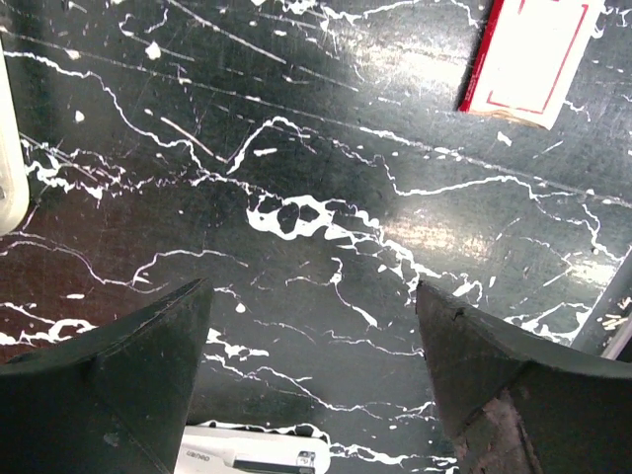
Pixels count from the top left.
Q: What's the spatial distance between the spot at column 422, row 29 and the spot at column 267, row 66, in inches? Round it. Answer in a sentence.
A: The 3D distance between the spot at column 422, row 29 and the spot at column 267, row 66 comes to 3 inches.
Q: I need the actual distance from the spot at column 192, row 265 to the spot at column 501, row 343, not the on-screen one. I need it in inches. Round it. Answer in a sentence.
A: The actual distance between the spot at column 192, row 265 and the spot at column 501, row 343 is close to 7 inches.
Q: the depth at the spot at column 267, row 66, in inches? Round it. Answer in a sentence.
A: From the viewpoint of this photo, the spot at column 267, row 66 is 7 inches away.
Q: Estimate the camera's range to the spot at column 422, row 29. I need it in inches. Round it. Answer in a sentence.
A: The spot at column 422, row 29 has a depth from the camera of 6 inches.
